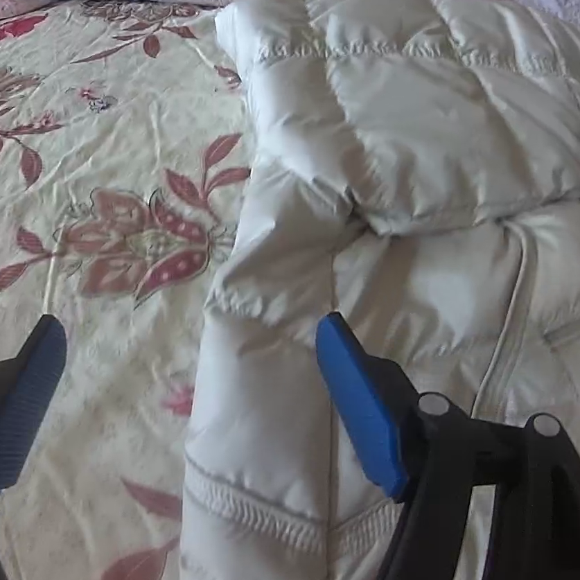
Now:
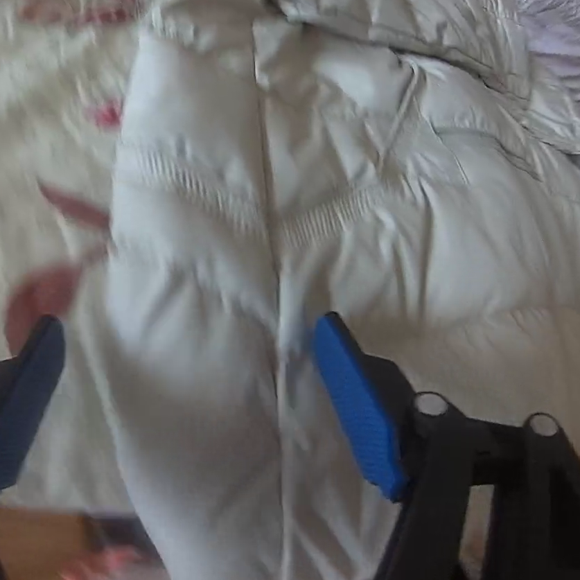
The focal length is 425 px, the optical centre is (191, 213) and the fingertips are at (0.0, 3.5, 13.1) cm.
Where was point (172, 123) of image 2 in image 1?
[231, 454]
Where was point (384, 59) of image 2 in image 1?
[489, 246]
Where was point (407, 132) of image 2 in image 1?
[511, 351]
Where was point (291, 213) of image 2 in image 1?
[355, 516]
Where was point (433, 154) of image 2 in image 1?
[539, 374]
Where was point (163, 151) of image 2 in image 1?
[222, 482]
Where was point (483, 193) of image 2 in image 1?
out of view
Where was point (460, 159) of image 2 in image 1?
[570, 367]
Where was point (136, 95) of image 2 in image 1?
[198, 413]
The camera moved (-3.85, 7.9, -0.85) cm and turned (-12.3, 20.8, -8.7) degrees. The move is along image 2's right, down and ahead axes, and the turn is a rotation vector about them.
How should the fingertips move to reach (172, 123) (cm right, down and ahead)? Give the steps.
Match in image 1: (231, 454)
Lens distortion: too large to triangulate
Estimated depth ~ 14.4 cm
Right of the camera = (x - centre x) * depth / focal length = (172 - 191) * 14.4 / 425 = -0.6 cm
Down from the camera = (y - centre y) * depth / focal length = (123 - 213) * 14.4 / 425 = -3.0 cm
From the fingertips = (right, down, depth) - fingertips = (-0.6, -3.0, 14.4) - (0.0, 3.5, 13.1) = (-0.6, -6.5, 1.3) cm
Would the fingertips close on that exact spot? no
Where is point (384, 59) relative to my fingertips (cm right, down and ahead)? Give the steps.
Match in image 1: (489, 246)
Lens distortion: too large to triangulate
Estimated depth ~ 20.8 cm
Right of the camera ~ 10.8 cm
Down from the camera ~ -8.6 cm
From the fingertips = (right, down, depth) - fingertips = (10.8, -8.6, 20.8) - (0.0, 3.5, 13.1) = (10.8, -12.1, 7.7) cm
Would the fingertips close on that exact spot? no
